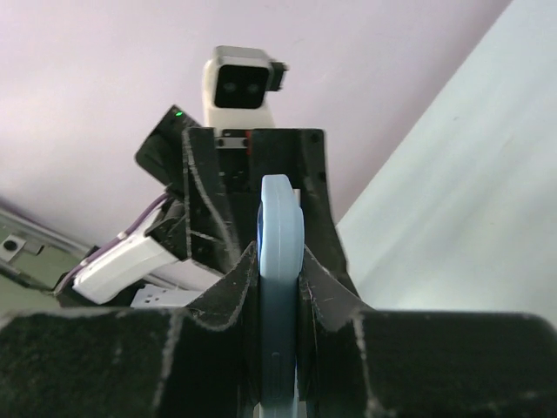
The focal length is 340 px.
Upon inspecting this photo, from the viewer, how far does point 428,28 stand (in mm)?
654

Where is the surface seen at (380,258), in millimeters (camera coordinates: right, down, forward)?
(165, 79, 571)

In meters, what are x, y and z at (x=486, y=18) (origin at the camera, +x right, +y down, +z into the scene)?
(0.398, -0.374, 0.653)

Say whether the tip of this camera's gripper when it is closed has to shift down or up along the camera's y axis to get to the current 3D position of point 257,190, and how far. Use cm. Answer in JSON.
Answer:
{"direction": "up", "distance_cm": 3.4}

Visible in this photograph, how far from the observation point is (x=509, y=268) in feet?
1.20

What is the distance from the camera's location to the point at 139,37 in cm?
61.4

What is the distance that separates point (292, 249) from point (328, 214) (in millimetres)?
146

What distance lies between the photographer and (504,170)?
1.430 feet

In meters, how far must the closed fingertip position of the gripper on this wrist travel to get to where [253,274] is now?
0.05

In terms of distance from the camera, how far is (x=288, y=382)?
0.331ft

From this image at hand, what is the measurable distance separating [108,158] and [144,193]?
0.333 ft

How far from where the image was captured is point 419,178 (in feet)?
1.93

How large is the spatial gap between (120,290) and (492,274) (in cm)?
47.0

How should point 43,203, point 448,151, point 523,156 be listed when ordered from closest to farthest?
point 523,156 → point 448,151 → point 43,203

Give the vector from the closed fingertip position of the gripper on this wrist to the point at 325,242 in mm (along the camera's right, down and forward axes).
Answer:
(31, 5, 87)

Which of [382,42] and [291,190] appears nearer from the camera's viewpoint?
[291,190]

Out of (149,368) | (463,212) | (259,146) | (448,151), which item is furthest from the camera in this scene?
(448,151)

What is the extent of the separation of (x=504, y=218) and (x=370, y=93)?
0.40m

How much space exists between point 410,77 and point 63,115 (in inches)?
27.36

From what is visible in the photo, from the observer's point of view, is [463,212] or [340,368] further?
[463,212]

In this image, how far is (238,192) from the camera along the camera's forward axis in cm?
27.2

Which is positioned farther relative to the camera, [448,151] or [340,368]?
[448,151]

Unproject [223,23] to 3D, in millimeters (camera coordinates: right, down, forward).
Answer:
(-109, -346, 620)

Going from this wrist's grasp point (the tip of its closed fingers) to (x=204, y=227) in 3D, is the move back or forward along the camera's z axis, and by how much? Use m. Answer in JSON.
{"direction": "forward", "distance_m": 0.104}

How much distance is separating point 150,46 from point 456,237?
0.61 metres

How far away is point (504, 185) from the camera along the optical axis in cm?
42.4

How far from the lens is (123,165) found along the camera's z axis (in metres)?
0.71
